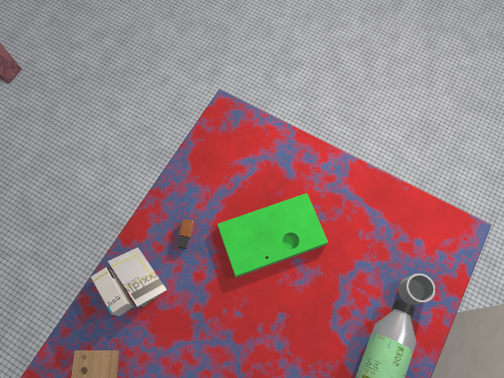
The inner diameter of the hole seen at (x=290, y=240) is 2.6 centimetres.
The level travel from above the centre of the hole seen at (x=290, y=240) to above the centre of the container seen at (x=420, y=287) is 20.0 centimetres.
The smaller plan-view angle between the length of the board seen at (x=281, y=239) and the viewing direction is 70°.
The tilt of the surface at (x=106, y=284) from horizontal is 0°.
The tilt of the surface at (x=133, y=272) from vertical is 58°.
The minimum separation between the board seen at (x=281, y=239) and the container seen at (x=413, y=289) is 12.6 centimetres.
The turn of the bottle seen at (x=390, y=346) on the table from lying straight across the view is 65°.
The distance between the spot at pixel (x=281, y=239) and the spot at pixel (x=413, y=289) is 21.8 centimetres.
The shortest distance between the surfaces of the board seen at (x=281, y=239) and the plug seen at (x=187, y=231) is 3.9 centimetres.
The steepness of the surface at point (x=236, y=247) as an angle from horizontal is 0°.
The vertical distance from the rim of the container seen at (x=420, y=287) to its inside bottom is 3.7 centimetres.
